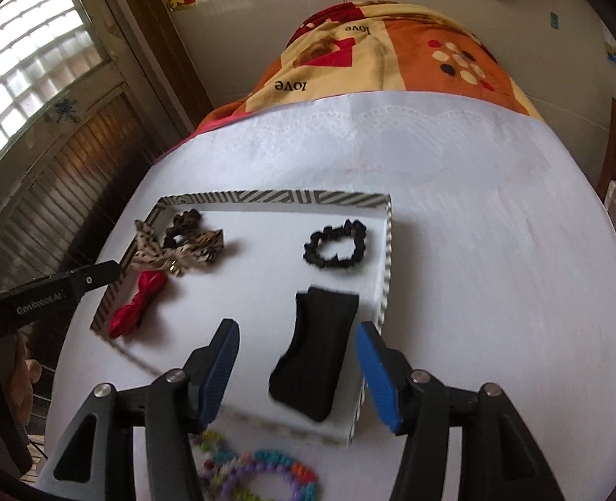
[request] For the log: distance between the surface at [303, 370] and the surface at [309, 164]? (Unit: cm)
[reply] Best guess: 24.7 cm.
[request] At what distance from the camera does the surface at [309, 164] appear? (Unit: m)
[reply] 0.324 m or so.
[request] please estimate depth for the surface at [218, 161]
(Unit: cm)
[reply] It's 37.5 cm away.
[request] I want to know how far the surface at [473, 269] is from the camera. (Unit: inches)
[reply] It's roughly 8.8 in from the lens.
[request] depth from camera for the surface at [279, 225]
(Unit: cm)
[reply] I'd estimate 30.5 cm.
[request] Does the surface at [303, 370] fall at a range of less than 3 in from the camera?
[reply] no
